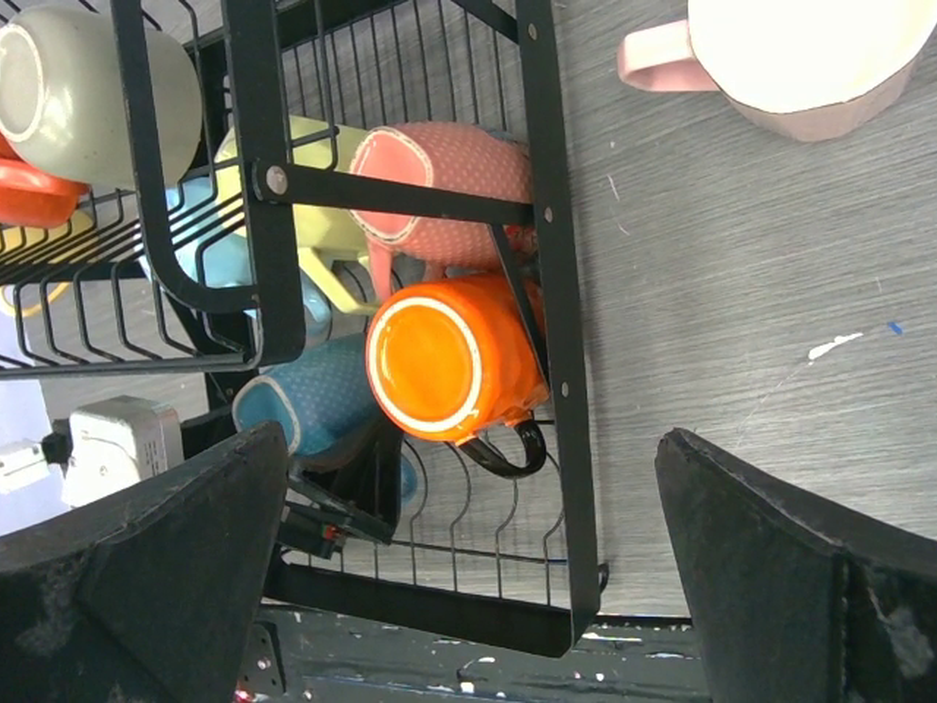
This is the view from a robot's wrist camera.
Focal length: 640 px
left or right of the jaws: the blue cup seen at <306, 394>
left
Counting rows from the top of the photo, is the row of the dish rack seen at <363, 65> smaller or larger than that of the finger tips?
Smaller.
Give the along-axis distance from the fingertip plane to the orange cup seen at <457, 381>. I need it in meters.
0.113
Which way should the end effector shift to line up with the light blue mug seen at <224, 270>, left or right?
left
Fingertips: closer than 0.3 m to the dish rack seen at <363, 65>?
No.
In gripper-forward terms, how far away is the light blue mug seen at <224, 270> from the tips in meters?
0.059
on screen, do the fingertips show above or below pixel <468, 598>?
Above.
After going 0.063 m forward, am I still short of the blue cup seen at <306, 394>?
Yes.
